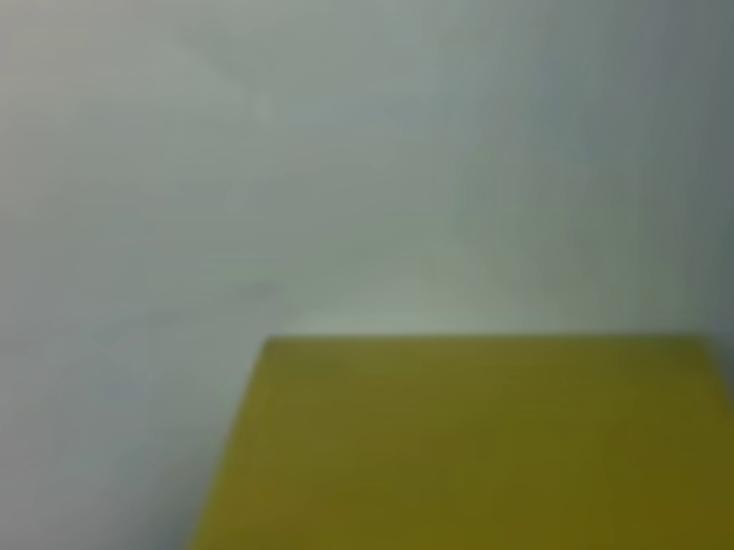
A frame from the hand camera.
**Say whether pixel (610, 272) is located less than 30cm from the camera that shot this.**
yes

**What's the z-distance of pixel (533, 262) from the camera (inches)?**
approx. 5.3in

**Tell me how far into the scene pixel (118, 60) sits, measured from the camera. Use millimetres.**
approx. 129mm

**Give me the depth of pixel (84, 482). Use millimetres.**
approx. 146mm

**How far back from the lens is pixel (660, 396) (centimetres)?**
approx. 12.7cm

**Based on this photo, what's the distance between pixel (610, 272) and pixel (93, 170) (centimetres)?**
approx. 5.4cm

